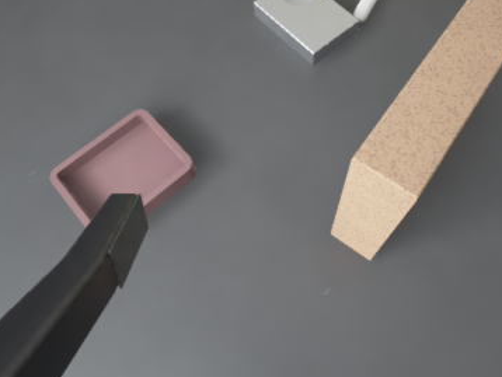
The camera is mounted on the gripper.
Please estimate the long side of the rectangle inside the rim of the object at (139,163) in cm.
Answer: 7.8
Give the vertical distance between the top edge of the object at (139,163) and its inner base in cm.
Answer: 1.2
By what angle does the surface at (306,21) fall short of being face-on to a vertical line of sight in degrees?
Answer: 0
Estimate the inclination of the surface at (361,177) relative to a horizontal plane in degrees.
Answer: 90
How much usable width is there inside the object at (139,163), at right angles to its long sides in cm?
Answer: 6.2
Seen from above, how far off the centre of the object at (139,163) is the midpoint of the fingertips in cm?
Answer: 17.0
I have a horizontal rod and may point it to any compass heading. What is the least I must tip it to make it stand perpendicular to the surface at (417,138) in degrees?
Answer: 90
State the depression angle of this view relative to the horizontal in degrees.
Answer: 68
